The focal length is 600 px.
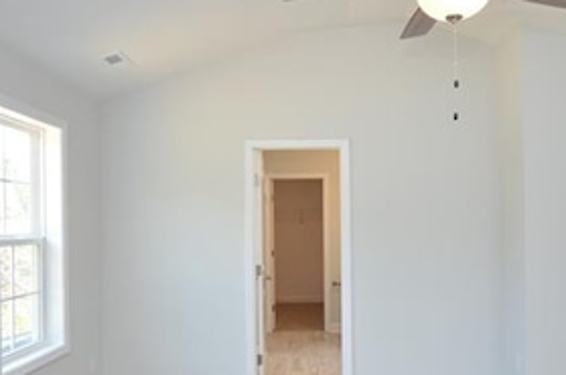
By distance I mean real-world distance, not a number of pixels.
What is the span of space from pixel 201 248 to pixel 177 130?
91cm

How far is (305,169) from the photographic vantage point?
312 inches

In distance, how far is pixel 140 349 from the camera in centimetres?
458

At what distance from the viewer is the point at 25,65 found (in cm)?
357

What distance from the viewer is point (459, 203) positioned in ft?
14.7

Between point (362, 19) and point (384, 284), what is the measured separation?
1.98m

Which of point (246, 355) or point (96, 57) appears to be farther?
point (246, 355)

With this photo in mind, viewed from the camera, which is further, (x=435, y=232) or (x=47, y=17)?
(x=435, y=232)

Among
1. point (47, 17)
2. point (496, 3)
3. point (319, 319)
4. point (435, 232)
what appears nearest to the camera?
point (47, 17)

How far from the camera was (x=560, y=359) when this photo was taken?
387 cm

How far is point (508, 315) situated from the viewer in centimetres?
430

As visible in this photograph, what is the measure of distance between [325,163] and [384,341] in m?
3.68

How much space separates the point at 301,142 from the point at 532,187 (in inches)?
67.0

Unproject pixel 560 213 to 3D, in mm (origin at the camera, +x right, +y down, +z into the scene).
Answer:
(1894, 185, 3941)

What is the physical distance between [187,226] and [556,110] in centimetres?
277

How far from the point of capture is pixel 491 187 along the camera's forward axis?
4.47 metres

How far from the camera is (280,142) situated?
460 cm

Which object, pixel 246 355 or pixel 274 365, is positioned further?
pixel 274 365

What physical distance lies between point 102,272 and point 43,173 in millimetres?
995

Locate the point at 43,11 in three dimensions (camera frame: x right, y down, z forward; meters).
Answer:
(-1.15, -0.85, 3.06)

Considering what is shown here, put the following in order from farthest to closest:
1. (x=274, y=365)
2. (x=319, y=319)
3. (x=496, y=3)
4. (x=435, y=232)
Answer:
(x=319, y=319)
(x=274, y=365)
(x=435, y=232)
(x=496, y=3)

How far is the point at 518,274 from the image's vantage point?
13.3ft

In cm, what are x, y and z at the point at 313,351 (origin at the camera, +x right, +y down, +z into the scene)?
(34, 178, 633)
